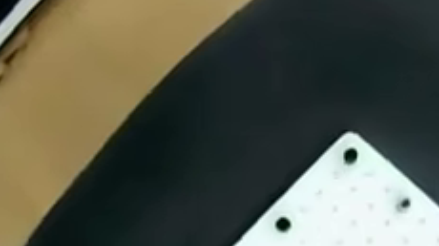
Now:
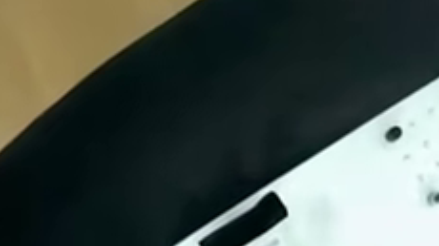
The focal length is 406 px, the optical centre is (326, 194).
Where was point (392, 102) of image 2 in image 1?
[278, 194]
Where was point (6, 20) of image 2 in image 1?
[0, 154]
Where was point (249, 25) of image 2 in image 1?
[149, 153]
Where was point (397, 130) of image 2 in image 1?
[285, 220]
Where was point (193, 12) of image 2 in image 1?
[105, 151]
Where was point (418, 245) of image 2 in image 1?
out of view
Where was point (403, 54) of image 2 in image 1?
[285, 142]
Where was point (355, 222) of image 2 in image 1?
out of view
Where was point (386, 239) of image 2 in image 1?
out of view
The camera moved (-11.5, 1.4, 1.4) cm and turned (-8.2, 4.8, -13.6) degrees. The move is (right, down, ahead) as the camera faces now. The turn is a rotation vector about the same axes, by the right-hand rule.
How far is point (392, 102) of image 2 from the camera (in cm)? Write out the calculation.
Same point in image 1: (278, 194)
Lens distortion: small
Without the rotation = (278, 194) rotated by (8.2, -4.8, 13.6) degrees = (251, 120)
Disparity in x = 251 - 392 = -141 px
Pixels from centre = 251 - 326 = -75 px
Depth = (focal length · move right - pixels from centre · move ahead) / disparity = (406 · (-11.5) - (-75) · 1.4) / (-141) = (-4669 - (-105)) / (-141) = -4564 / (-141) = 32.4 cm
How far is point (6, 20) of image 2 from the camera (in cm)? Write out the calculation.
Same point in image 1: (0, 154)
Lens distortion: too large to triangulate
Estimated depth ≈ 103.7 cm
